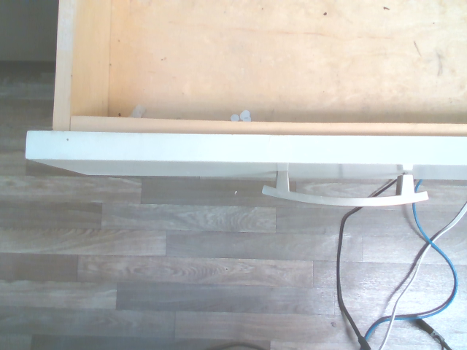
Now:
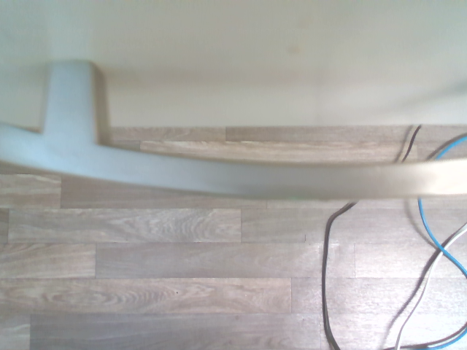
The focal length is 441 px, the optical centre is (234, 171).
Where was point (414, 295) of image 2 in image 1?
[408, 276]
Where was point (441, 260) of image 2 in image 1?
[430, 251]
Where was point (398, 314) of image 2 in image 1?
[395, 291]
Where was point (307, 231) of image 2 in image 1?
[326, 225]
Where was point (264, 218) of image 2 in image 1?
[293, 215]
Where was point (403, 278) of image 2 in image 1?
[400, 263]
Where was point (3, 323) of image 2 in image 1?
[96, 288]
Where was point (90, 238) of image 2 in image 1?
[162, 226]
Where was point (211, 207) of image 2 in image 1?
[253, 205]
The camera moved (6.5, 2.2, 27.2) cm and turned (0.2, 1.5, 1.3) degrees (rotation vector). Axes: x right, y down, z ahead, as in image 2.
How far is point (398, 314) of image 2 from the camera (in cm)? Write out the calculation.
Same point in image 1: (395, 291)
Lens distortion: small
Corrected for the turn = (395, 291) rotated by (-0.2, -1.5, -1.3) degrees = (385, 288)
Parallax in y = 288 - 314 = -26 px
Pixels from centre = 288 - 171 = 117 px
Depth = (focal length · move down - pixels from centre · move ahead) / parallax = (441 · 2.2 - 117 · 27.2) / (-26) = (970.2 - 3182.4) / (-26) = -2212.2 / (-26) = 85.1 cm
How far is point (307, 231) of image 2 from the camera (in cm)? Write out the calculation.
Same point in image 1: (326, 225)
Lens distortion: small
Corrected for the turn = (326, 225) rotated by (-0.2, -1.5, -1.3) degrees = (315, 224)
Parallax in x = 315 - 307 = 8 px, too small to triangulate
Estimated depth ≈ 86.5 cm
